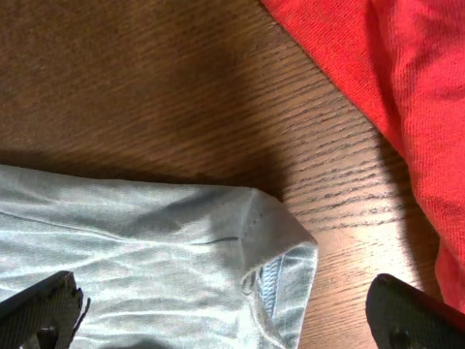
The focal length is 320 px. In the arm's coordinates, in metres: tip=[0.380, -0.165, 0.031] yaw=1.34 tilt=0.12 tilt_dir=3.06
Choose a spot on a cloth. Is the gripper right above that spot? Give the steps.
Cloth: at (188, 256)
Going straight down, the gripper lands at: (224, 228)
Offset right in the image ≈ -0.015 m
Offset up in the image ≈ -0.014 m
Image right, in the arm's axes = (cos(yaw), sin(yaw)) = (cos(1.34), sin(1.34)) = (0.229, 0.973)
Image up, in the arm's axes = (-sin(yaw), cos(yaw)) = (-0.973, 0.229)
Move = offset right × image right + offset up × image up = -0.015 × (0.229, 0.973) + (-0.014) × (-0.973, 0.229) = (0.010, -0.018) m
New position = tip + move = (0.380, -0.165) + (0.010, -0.018) = (0.390, -0.183) m
Length of the move = √(0.010² + (-0.018)²) = 0.021 m
Lined up (within 0.02 m)? 0.021 ≥ 0.02, so no
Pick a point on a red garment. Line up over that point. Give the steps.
Red garment: at (429, 61)
Going straight down, the gripper lands at: (224, 228)
Offset right in the image ≈ 0.062 m
Offset up in the image ≈ 0.066 m
Image right, in the arm's axes = (cos(yaw), sin(yaw)) = (cos(1.34), sin(1.34)) = (0.229, 0.973)
Image up, in the arm's axes = (-sin(yaw), cos(yaw)) = (-0.973, 0.229)
Move = offset right × image right + offset up × image up = 0.062 × (0.229, 0.973) + 0.066 × (-0.973, 0.229) = (-0.050, 0.075) m
New position = tip + move = (0.380, -0.165) + (-0.050, 0.075) = (0.330, -0.090) m
Length of the move = √((-0.050)² + 0.075²) = 0.090 m
Lined up to begin with (within 0.02 m)? 0.090 ≥ 0.02, so no
